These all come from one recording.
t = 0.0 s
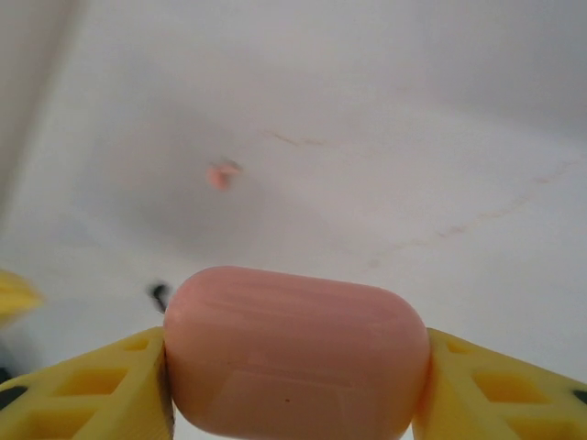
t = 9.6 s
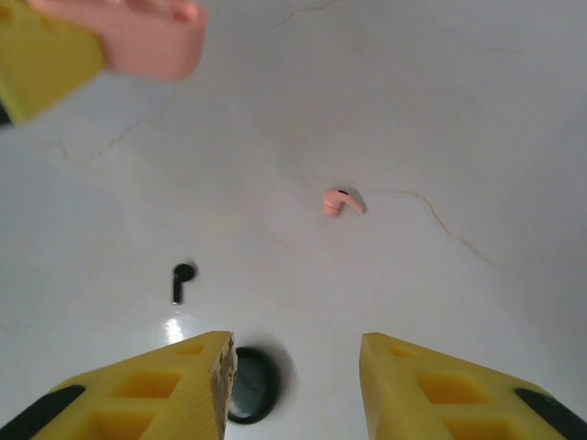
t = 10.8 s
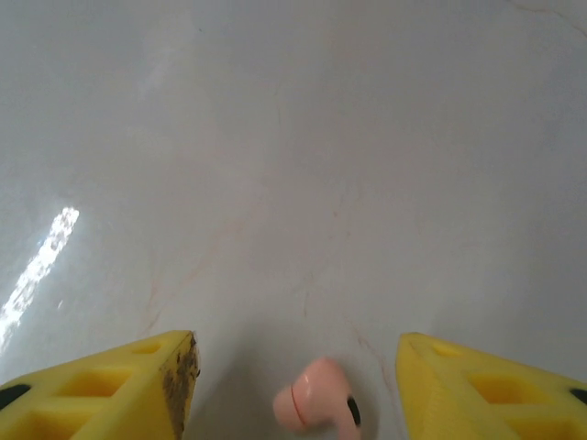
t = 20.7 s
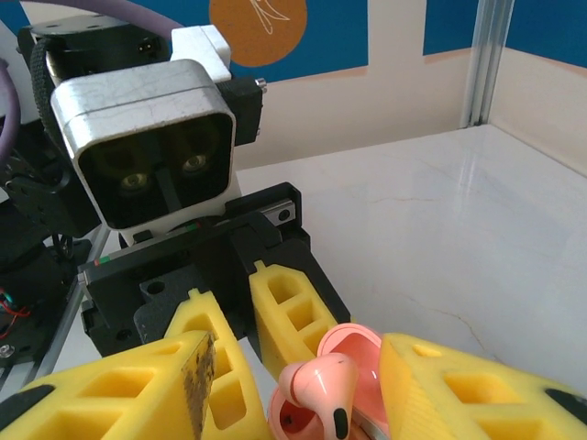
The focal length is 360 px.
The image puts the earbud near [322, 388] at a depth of 8.9 cm.
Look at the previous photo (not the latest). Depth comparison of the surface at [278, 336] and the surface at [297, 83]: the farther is the surface at [297, 83].
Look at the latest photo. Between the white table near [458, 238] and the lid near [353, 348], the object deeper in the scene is the white table.
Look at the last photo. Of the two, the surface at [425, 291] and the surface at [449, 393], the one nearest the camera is the surface at [449, 393].
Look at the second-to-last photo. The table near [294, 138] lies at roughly 13.6 cm from the camera.
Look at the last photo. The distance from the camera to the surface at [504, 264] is 39.9 cm.
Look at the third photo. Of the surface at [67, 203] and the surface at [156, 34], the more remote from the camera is the surface at [156, 34].
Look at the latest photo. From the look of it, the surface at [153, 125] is 8.5 cm from the camera.
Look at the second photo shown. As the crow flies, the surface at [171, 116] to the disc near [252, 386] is 25.9 cm.
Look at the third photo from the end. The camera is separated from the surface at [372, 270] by 25.9 cm.
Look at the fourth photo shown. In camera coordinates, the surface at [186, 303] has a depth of 11.8 cm.
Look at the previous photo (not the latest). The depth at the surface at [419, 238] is 12.6 cm.
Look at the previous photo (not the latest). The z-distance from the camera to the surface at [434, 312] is 11.7 cm.
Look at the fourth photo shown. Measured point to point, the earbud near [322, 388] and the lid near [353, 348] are 1.5 cm apart.
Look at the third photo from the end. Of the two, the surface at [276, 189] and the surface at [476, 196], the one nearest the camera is the surface at [476, 196].
